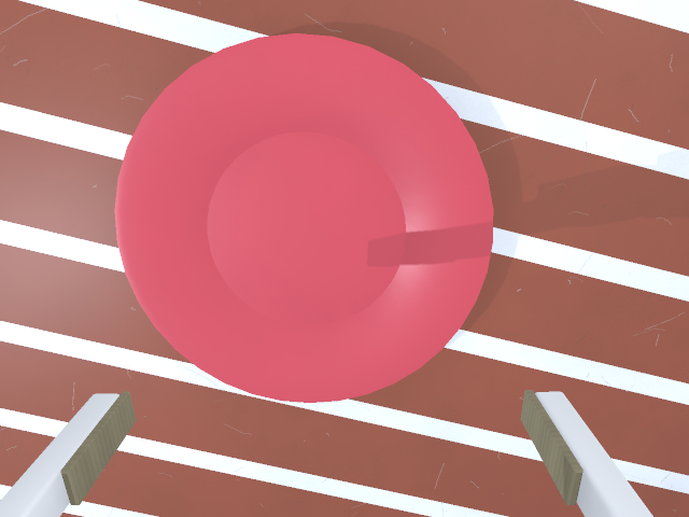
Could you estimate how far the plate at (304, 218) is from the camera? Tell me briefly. That's 181 mm.
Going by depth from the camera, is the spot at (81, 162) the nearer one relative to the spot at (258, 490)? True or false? true
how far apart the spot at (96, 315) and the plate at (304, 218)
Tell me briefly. ~108 mm
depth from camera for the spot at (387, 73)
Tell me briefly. I'd estimate 155 mm.
